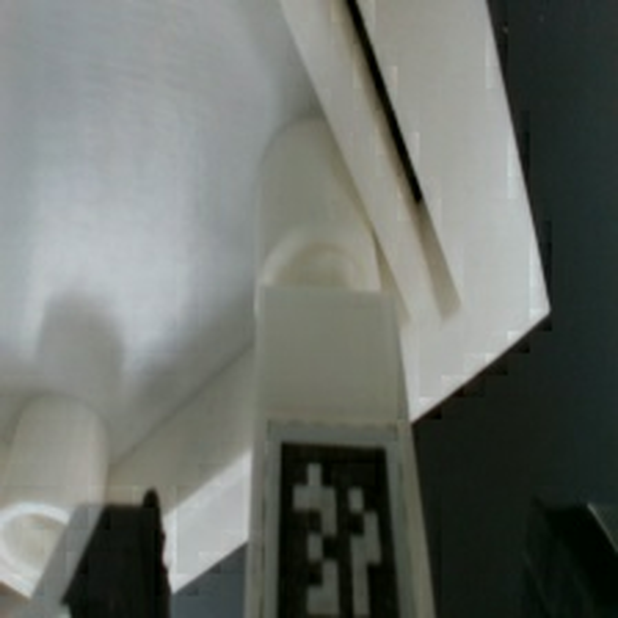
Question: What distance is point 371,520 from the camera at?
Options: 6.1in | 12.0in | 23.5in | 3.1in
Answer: 3.1in

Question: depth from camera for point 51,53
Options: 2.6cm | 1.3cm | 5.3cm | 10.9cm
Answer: 10.9cm

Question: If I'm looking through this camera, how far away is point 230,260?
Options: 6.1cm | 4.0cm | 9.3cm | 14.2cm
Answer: 14.2cm

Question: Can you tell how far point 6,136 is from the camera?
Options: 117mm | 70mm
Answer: 117mm

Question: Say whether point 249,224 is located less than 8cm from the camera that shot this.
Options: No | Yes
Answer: No

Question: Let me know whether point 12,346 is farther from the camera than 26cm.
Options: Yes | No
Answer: No

